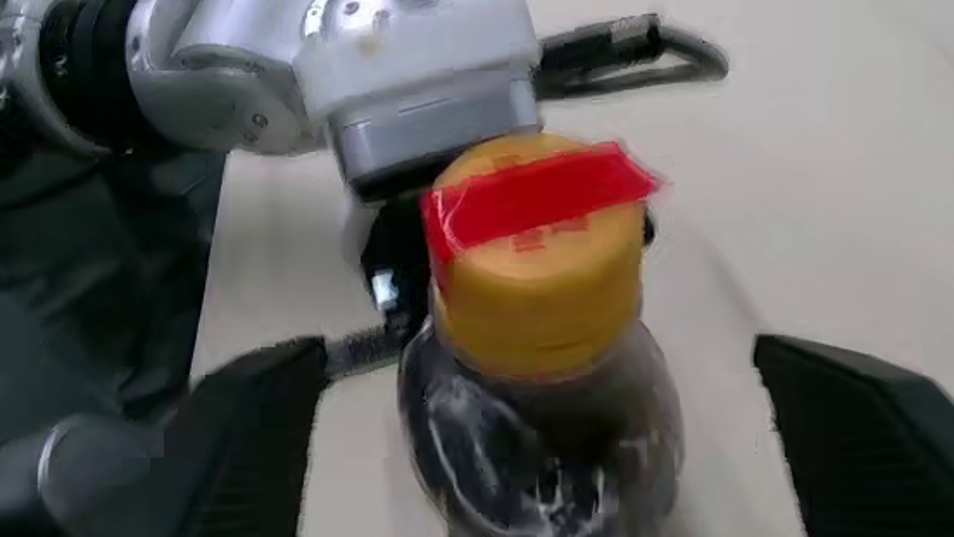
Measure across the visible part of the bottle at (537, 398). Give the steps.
Physical span ≈ 4.8 cm
Opposite edges: (402, 414), (671, 384)
Span in pixels = sqrt((671 - 402)^2 + (414 - 384)^2) = 271 px
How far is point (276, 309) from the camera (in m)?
0.29
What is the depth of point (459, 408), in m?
0.11
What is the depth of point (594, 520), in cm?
11.1
